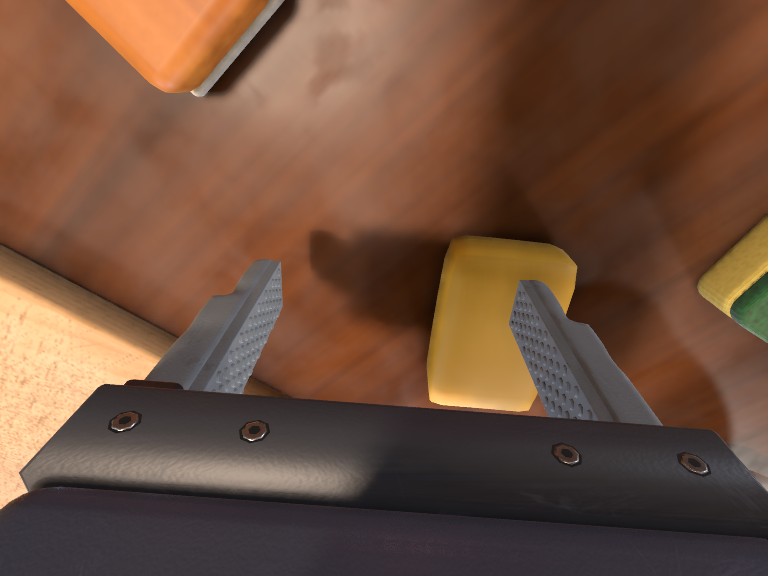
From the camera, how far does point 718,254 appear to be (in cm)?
20.4

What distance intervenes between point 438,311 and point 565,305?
0.056 metres

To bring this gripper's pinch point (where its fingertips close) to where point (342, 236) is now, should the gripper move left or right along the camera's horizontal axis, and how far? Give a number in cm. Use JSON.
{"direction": "left", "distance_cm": 2.5}

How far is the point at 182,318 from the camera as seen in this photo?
23.0 cm

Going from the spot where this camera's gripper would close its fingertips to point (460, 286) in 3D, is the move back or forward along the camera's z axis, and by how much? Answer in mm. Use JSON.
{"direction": "forward", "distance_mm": 21}

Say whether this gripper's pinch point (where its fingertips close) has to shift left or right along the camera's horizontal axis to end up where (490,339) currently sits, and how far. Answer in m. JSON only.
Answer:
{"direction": "right", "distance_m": 0.043}

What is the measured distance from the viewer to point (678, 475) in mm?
67

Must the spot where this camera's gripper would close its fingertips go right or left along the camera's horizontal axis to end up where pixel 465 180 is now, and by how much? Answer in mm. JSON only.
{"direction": "right", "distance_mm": 31}

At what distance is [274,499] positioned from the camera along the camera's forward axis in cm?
6.1

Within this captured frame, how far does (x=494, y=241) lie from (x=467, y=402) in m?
0.082

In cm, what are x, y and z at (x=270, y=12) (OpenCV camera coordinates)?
(-4.2, -10.2, 15.9)

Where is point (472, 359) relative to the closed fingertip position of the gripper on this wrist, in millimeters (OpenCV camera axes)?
(36, 32, 38)

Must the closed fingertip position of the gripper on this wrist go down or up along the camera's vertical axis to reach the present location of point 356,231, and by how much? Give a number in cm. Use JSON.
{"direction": "up", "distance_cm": 2.9}

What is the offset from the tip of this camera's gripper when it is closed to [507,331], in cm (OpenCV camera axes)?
(5.0, 1.8, 3.0)

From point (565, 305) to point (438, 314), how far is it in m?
0.056

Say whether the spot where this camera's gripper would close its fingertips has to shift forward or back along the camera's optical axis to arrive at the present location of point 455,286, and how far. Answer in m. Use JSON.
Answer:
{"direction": "forward", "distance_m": 0.022}

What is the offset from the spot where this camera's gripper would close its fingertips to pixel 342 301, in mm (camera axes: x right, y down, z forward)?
(-27, 5, 59)

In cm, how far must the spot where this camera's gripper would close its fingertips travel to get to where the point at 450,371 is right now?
6.2

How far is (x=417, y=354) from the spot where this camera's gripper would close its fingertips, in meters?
0.082

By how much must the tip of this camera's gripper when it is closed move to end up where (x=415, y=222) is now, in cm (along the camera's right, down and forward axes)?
(0.9, -3.3, 3.8)
